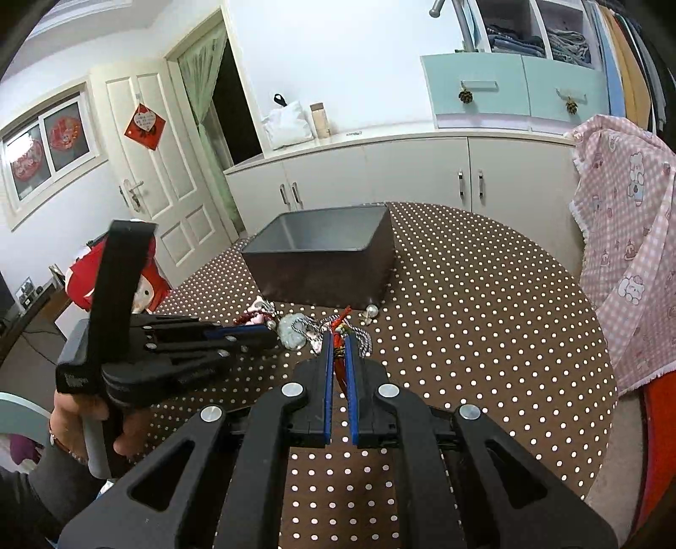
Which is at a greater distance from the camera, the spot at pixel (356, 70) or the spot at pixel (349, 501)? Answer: The spot at pixel (356, 70).
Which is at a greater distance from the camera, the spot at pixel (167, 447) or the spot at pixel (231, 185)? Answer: The spot at pixel (231, 185).
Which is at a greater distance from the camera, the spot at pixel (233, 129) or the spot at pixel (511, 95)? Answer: The spot at pixel (233, 129).
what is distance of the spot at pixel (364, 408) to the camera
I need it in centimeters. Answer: 7.4 cm.
